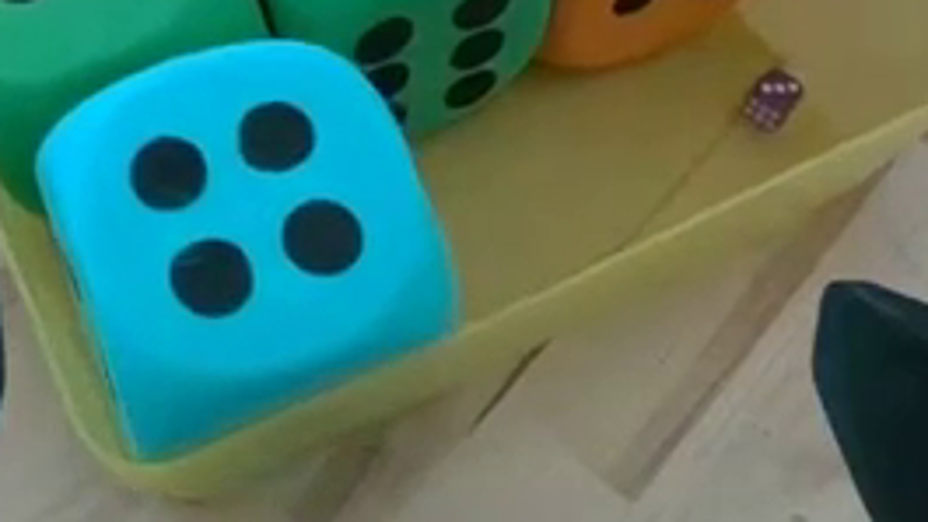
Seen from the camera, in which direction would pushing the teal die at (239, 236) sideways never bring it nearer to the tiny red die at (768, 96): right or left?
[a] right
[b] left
b
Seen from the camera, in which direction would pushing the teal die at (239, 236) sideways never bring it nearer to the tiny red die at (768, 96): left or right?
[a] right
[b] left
b
